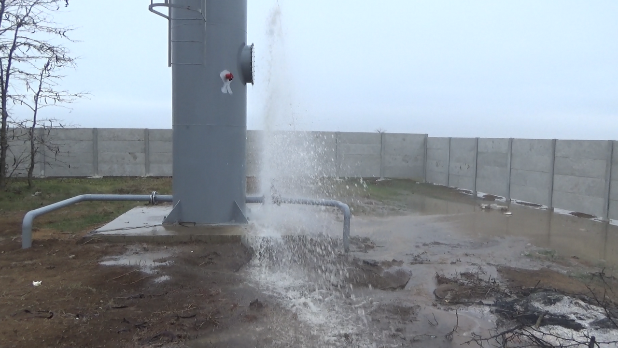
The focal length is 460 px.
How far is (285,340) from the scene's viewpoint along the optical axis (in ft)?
11.9

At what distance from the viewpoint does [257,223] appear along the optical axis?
7.23 meters

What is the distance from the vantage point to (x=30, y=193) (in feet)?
42.9

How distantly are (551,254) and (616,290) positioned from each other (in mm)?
1721

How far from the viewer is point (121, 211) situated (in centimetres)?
984

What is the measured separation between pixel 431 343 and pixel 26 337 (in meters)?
3.11

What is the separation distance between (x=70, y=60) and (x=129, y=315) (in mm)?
12551

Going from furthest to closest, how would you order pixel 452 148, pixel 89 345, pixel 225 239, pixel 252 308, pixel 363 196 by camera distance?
pixel 452 148
pixel 363 196
pixel 225 239
pixel 252 308
pixel 89 345

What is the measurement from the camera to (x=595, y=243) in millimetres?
7895

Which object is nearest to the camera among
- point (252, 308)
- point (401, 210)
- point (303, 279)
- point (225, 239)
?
point (252, 308)

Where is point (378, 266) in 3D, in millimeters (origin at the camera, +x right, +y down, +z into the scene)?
(892, 1182, 5855)

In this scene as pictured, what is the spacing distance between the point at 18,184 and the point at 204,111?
1126cm

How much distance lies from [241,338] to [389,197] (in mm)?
10612

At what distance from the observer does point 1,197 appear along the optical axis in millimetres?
12086

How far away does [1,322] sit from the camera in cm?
368

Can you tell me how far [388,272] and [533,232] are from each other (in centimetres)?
457

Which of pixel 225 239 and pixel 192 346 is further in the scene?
pixel 225 239

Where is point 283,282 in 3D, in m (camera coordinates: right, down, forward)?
(-0.28, 1.19, 5.04)

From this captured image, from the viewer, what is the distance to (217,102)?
6.76 m

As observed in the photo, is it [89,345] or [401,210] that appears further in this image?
[401,210]

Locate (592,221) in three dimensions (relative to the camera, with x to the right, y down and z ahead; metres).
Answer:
(6.31, 1.05, 10.20)

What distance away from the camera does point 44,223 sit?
28.1 feet
